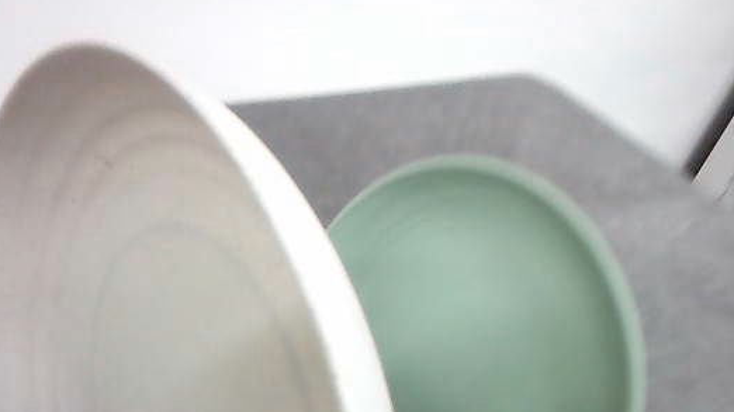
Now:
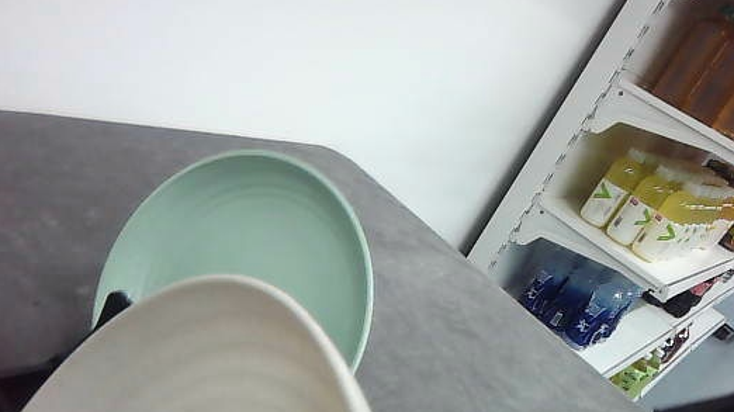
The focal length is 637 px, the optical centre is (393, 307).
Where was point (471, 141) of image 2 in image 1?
[708, 29]
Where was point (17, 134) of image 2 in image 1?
hidden
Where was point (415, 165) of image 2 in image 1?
[635, 73]
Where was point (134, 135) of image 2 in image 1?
[313, 111]
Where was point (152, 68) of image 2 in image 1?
[323, 30]
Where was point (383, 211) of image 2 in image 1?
[601, 150]
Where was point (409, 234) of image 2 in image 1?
[637, 175]
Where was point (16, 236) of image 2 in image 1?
hidden
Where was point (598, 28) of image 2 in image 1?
out of view
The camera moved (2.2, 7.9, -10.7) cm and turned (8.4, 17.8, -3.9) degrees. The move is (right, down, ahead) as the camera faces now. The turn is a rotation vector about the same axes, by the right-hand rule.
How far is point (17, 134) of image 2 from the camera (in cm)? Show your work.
Same point in image 1: hidden, so can't triangulate
Depth ≈ 62.2 cm
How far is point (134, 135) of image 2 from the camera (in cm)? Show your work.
Same point in image 1: (313, 111)
Lens distortion: small
With the camera's turn undone = (313, 111) rotated by (-8.4, -17.8, 3.9) degrees = (115, 185)
Parallax in y = 185 - 135 = 50 px
Pixels from centre = 185 - 307 = -122 px
Depth = (focal length × move down - pixels from centre × move ahead) / parallax = (637 × 7.9 - (-122) × (-10.7)) / 50 = (5032.3 - 1305.4) / 50 = 3726.9 / 50 = 74.5 cm
